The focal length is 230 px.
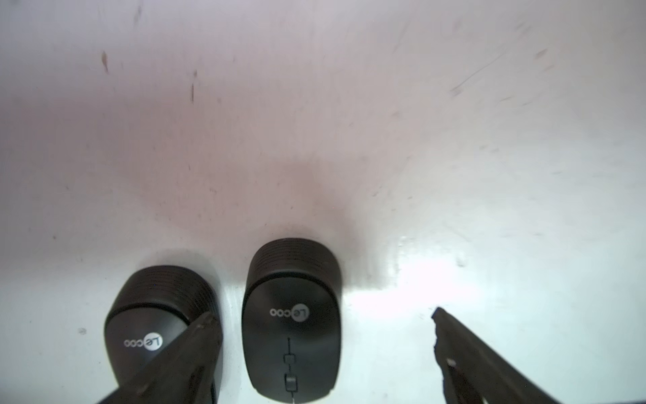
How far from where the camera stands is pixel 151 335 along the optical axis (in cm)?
12.3

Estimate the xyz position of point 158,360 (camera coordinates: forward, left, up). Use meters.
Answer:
(0.068, 0.050, -0.046)

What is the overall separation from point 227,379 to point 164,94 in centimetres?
18.1

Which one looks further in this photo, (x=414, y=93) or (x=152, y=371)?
(x=414, y=93)

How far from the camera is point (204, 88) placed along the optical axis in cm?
13.9

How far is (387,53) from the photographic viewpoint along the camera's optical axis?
0.138 m

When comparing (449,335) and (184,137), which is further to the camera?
(184,137)

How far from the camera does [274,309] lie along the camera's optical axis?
4.81 inches

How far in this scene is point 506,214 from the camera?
0.145 metres

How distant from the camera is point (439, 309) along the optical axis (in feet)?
0.342

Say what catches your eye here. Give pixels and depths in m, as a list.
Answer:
- black oval mouse (291, 325): 0.123 m
- white table (315, 122): 0.141 m

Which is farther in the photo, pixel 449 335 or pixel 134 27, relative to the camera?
pixel 134 27

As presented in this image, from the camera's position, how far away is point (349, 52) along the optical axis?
0.138 metres

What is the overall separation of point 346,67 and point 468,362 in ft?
0.476

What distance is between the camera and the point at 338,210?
0.476 feet

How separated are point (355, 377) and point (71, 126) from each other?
239 millimetres

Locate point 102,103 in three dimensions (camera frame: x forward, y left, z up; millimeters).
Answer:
(140, 138, 56)

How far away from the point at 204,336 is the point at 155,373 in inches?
0.96
